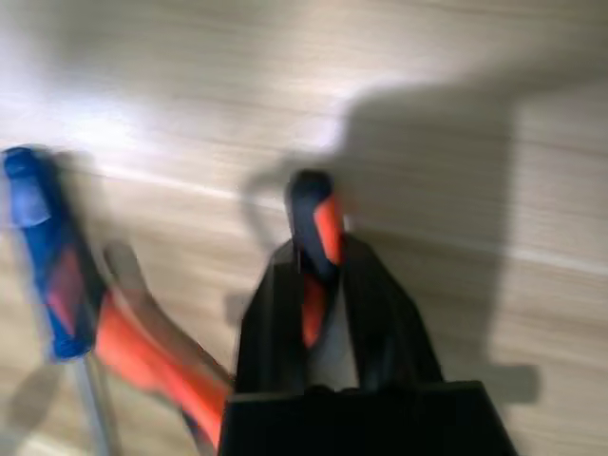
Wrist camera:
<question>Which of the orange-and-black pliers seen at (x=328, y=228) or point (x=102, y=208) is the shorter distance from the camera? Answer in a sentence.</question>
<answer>Measured from the camera, the closer of the orange-and-black pliers seen at (x=328, y=228) and point (x=102, y=208) is the orange-and-black pliers seen at (x=328, y=228).</answer>
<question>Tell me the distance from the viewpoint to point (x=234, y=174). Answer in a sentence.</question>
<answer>Point (x=234, y=174) sits 6.0 in from the camera.</answer>
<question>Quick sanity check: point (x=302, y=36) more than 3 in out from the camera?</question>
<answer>yep</answer>
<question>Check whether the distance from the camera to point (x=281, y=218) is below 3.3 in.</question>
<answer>nope</answer>
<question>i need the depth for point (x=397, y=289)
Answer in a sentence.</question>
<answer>Point (x=397, y=289) appears at a camera distance of 3.8 in.</answer>
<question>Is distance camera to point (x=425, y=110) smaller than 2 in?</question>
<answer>nope</answer>
